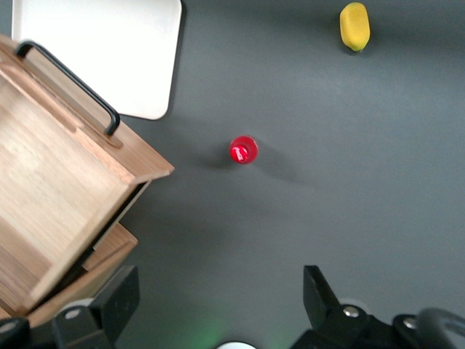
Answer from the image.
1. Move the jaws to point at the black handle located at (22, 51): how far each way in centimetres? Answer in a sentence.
In the plane normal to the approach direction, the tool must move to align with the black handle located at (22, 51) by 27.5 centimetres left and 18.8 centimetres up.
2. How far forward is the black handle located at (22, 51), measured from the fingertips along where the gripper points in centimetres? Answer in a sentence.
Measured along the approach axis, the fingertips are short of the black handle located at (22, 51) by 23.8 centimetres.
